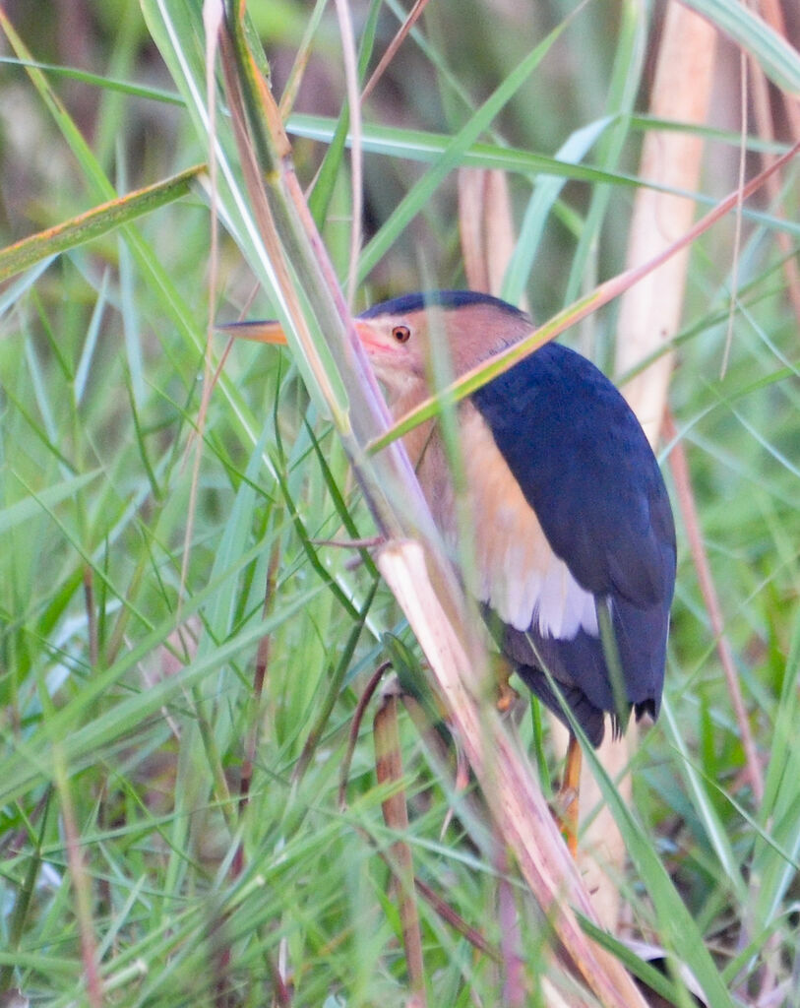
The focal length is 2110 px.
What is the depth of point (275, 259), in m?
0.55
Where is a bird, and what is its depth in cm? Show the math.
Pixel: (541, 508)
Edge pixels: (432, 290), (642, 714)
Apparent size = sqrt((642 - 432)^2 + (714 - 290)^2) = 473 px
Actual size: about 15.5 cm
Distance = focal length * actual size / apparent size = 2110 * 15.5 / 473 = 69.1 cm
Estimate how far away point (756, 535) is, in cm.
87.5
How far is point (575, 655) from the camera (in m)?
0.67
